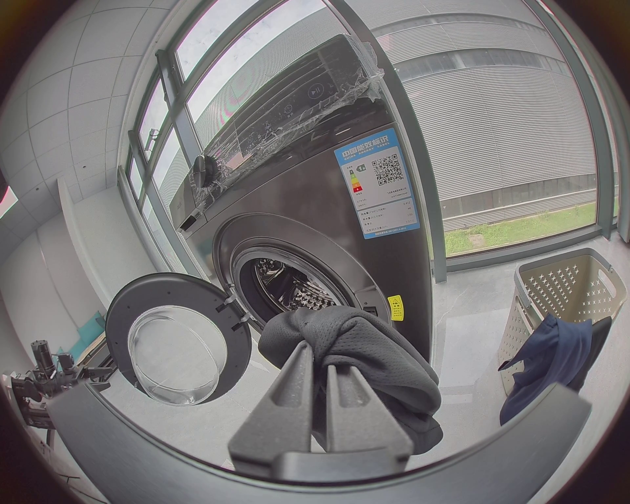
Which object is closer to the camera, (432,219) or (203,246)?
(203,246)

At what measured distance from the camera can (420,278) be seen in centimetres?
19.9

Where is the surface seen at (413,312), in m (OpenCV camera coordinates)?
(0.148, 0.092, 0.227)

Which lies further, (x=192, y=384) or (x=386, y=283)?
(x=192, y=384)

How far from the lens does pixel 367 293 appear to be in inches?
10.04

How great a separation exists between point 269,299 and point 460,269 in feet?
3.356

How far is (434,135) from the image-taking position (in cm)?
63.0

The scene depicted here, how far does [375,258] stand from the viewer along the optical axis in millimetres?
214

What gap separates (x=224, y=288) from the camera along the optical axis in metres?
0.471

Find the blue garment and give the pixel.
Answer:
(554, 360)

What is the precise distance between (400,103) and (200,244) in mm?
893

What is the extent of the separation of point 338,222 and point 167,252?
3.400 meters

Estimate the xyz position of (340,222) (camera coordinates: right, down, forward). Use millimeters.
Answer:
(32, -36, 211)

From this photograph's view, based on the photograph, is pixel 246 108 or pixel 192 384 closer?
pixel 246 108

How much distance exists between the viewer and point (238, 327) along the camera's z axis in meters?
0.458

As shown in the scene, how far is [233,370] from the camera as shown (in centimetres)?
44.9

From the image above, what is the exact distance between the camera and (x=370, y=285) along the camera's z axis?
24.4 centimetres

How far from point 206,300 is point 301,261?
0.329 meters
